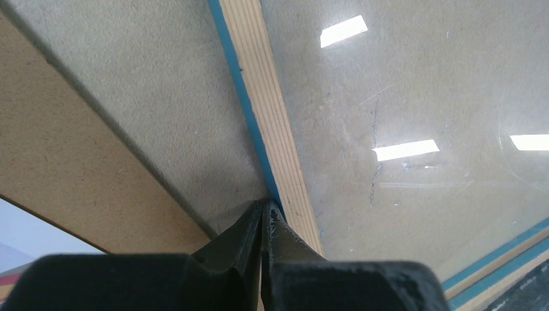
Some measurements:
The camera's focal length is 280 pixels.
(1) Need to know if the backing board at (65, 155) is further from the camera than pixel (129, 239). True or false?
Solution: false
(2) Has pixel (441, 169) got more than 400 millimetres of space between it and the camera? True or false?
Solution: false
(3) How far off is the backing board at (65, 155) from pixel (464, 87)? Roughly is fine.
Solution: 219 millimetres
(4) need distance pixel (56, 139) to pixel (129, 239)
Roughly is fine.
Solution: 52 millimetres
(5) Who's farther from the camera here, pixel (464, 87) or pixel (227, 137)?
Solution: pixel (464, 87)
(6) What's the as-the-crow-flies distance from pixel (49, 238) to pixel (19, 197)? Roughly is fine.
Solution: 21 millimetres
(7) In this picture, how far from the camera is pixel (56, 139)? Roughly is fine.
Solution: 104 millimetres
